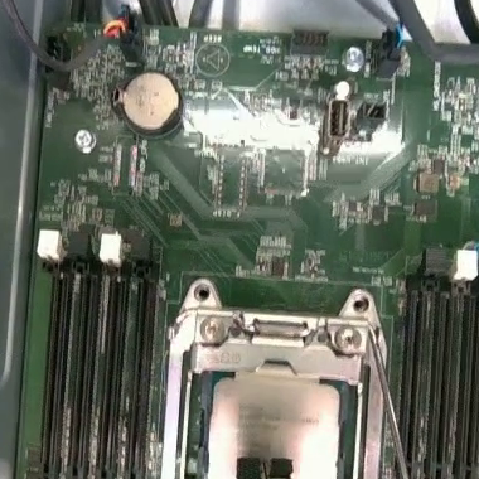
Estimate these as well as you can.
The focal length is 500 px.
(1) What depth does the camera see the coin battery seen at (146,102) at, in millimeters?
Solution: 174
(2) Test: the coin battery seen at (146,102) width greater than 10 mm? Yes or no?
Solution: Yes
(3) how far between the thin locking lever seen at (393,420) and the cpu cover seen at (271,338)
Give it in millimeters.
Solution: 51
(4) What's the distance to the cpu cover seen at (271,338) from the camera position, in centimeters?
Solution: 17.1
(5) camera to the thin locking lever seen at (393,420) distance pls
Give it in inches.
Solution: 6.8
